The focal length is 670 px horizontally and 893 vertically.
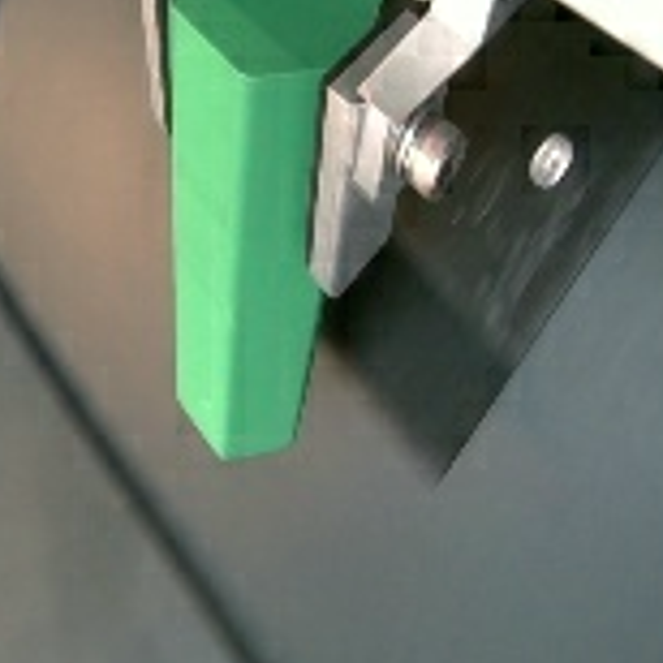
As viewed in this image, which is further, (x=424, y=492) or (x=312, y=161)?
(x=424, y=492)

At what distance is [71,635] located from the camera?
280 millimetres

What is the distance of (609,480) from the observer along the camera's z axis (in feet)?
0.752

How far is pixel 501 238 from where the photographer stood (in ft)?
0.740

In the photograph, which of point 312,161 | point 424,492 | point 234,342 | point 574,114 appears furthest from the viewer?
point 424,492

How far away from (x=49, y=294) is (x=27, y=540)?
0.294 feet

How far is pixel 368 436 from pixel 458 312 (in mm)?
53

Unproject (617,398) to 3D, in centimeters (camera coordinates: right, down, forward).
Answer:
(8.8, 1.5, 22.5)

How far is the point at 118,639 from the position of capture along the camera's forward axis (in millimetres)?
283

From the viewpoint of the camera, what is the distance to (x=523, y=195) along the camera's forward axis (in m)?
0.221

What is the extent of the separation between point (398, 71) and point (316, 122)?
0.87 inches

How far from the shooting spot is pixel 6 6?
307 mm

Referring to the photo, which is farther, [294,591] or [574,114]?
[294,591]

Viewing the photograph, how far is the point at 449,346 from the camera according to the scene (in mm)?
228

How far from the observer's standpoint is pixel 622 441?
8.91 inches

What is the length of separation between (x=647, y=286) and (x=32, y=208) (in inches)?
10.45

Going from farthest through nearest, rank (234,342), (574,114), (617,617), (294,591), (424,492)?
1. (294,591)
2. (424,492)
3. (617,617)
4. (574,114)
5. (234,342)

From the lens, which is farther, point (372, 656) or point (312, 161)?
point (372, 656)

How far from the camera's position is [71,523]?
295 millimetres

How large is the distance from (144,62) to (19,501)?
0.161m

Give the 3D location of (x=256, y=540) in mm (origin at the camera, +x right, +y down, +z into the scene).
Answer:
(-33, 67, 287)

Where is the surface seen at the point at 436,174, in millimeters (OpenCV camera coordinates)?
(16, -18, 105)

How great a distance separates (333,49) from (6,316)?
0.267 m
